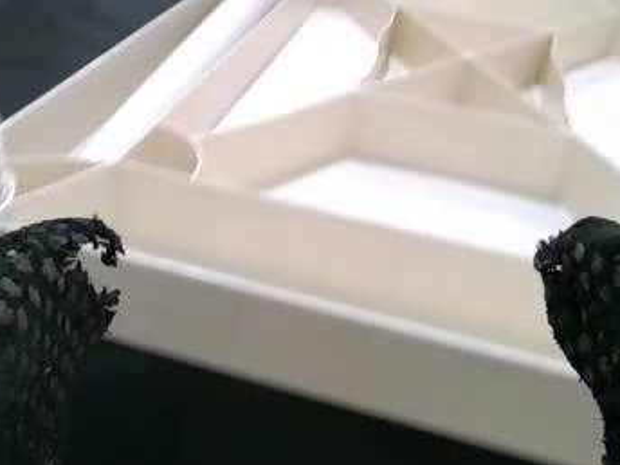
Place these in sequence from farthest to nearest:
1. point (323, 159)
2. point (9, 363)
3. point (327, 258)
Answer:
point (323, 159) → point (327, 258) → point (9, 363)

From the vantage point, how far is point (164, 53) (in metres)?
0.36

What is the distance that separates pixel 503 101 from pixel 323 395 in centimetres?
20.1

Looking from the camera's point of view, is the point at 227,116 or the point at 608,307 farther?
the point at 227,116

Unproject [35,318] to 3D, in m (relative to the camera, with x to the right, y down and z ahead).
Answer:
(-0.030, 0.009, 0.077)

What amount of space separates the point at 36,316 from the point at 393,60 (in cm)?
37.5

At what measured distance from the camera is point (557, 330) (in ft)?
0.33

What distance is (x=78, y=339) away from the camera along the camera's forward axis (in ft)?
0.29

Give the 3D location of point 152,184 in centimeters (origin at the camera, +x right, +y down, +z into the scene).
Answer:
(-4.9, -1.5, 22.6)

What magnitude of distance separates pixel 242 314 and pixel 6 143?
10.5 cm

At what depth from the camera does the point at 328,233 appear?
217 mm

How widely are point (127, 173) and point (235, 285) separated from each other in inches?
2.34

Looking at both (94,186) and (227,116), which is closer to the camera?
(94,186)

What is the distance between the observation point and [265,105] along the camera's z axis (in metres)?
0.35

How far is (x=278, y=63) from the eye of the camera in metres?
0.40

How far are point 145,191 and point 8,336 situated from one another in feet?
0.52

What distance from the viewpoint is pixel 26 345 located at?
7.3 cm

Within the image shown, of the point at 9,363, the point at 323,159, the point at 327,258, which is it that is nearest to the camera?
the point at 9,363

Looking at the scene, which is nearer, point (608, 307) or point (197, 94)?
point (608, 307)

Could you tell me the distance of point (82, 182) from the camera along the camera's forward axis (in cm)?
22.0

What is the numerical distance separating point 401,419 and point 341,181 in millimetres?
121

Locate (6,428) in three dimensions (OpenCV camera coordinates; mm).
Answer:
(-28, 18, 65)

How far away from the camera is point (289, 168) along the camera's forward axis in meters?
0.29
